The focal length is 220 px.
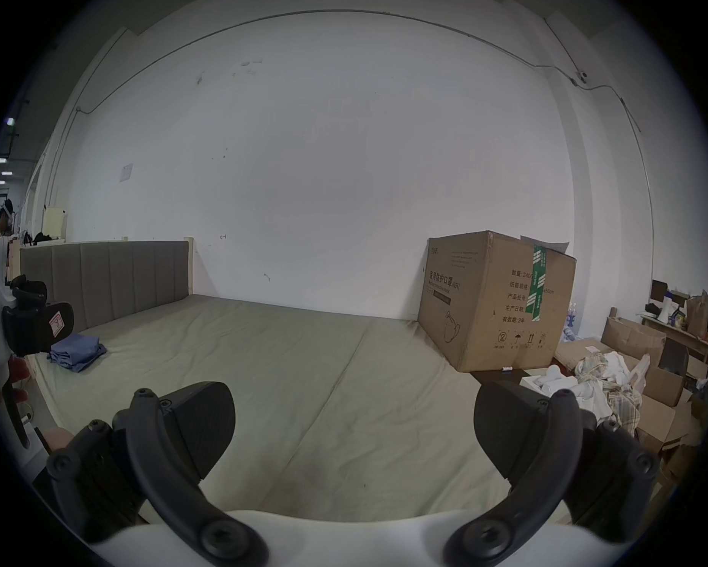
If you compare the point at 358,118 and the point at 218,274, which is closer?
the point at 358,118

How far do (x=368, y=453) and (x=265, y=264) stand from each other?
114.4 cm

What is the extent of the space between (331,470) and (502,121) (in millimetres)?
2063

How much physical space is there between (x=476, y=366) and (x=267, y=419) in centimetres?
69.7

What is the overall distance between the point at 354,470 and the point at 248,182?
4.745 ft

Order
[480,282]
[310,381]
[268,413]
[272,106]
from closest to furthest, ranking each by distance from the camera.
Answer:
[268,413] → [310,381] → [480,282] → [272,106]

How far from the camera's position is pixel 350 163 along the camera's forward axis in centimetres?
113.8

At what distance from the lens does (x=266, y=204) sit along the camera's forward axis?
46.07 inches

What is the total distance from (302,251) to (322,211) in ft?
0.844

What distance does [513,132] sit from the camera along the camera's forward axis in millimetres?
1056

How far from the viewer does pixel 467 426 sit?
398 mm

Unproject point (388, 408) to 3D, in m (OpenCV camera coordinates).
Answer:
(0.086, 0.307, 0.470)

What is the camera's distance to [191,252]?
3.848 ft

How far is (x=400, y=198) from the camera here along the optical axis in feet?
3.840

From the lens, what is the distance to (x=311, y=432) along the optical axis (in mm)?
363

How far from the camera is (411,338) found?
956 millimetres

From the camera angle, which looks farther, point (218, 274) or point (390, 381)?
point (218, 274)

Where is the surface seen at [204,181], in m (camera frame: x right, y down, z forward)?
(-1.018, -0.692, 1.127)

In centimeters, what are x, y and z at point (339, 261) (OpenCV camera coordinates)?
(-8.2, -12.5, 122.5)

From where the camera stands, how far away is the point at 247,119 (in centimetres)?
107.1

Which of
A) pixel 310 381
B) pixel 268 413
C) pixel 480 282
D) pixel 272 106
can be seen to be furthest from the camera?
pixel 272 106

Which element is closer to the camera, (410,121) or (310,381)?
(310,381)

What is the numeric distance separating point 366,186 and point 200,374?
1.180m
